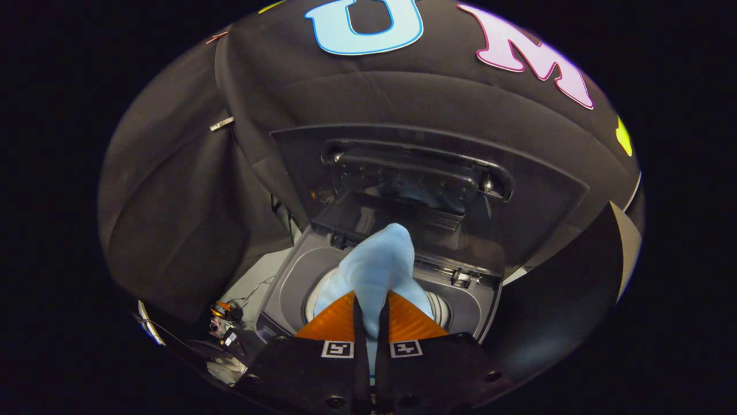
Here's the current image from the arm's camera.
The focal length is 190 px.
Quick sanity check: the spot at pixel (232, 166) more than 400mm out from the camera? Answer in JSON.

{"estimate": true}

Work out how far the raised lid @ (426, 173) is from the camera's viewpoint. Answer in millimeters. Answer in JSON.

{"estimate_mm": 149}

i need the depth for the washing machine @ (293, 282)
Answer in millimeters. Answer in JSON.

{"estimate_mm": 319}

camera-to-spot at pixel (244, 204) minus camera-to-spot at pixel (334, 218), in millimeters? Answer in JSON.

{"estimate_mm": 534}

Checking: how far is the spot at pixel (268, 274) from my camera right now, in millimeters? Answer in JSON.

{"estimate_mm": 1102}

